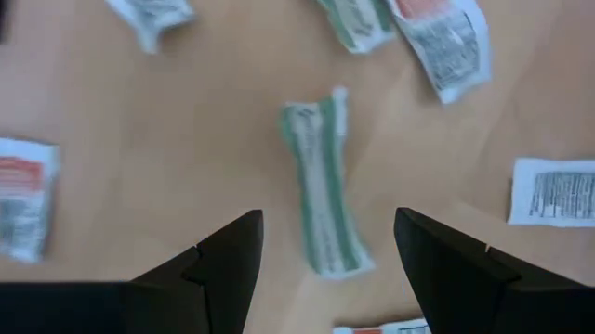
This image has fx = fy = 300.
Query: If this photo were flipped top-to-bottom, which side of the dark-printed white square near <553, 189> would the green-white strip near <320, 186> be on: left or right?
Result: left
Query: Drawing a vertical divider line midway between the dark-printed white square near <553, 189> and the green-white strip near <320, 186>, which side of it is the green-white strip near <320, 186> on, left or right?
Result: left
